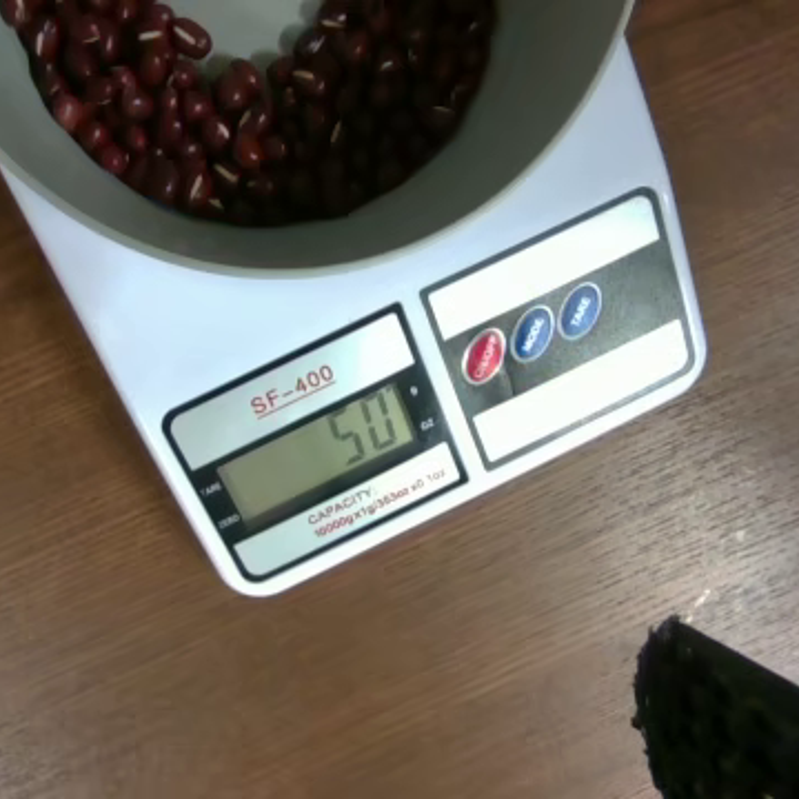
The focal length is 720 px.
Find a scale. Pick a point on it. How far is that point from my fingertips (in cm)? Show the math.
Where the fingertips would meet: pixel (307, 655), depth ≈ 9.5 cm
Scale: pixel (345, 398), depth ≈ 19.0 cm
Forward = object depth - fingertip depth = 19.0 - 9.5 = 9.5 cm
Right of the fingertips ≈ 0.9 cm
Down from the fingertips ≈ -3.4 cm
Straight-line distance = sqrt(forward^2 + right^2 + down^2) = sqrt(9.5^2 + 0.9^2 + (-3.4)^2) = 10.1 cm
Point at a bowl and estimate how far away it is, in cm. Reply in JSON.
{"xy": [558, 34], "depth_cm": 13.7}
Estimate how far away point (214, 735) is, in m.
0.225
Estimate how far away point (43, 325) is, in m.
0.196
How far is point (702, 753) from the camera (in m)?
0.083
